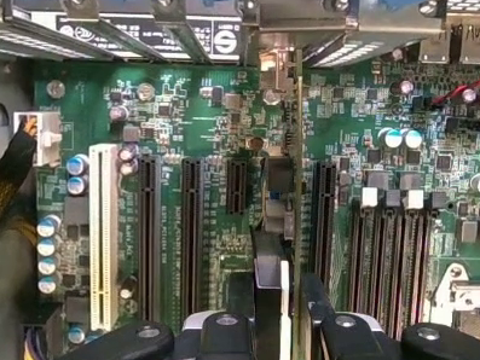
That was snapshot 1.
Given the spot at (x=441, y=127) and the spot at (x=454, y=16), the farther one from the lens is the spot at (x=441, y=127).
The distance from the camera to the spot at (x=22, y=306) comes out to 0.232 meters.
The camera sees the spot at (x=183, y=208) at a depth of 0.223 meters.
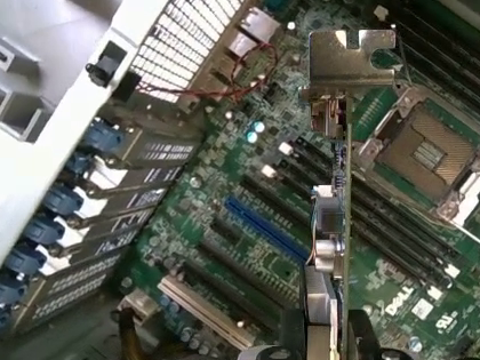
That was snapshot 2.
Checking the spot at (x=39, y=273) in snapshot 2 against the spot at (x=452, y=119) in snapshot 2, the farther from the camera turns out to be the spot at (x=452, y=119) in snapshot 2.
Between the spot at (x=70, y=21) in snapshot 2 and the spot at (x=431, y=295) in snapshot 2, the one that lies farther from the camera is the spot at (x=70, y=21) in snapshot 2.
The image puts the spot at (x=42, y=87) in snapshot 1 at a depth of 0.218 meters.
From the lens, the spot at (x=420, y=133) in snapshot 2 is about 0.315 meters away.
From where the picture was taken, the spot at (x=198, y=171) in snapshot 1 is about 0.220 meters away.
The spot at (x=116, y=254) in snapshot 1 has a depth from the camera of 0.225 meters.
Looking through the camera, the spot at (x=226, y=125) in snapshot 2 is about 0.348 meters away.
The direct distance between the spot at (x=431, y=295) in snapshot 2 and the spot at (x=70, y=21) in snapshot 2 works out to 0.355 meters.
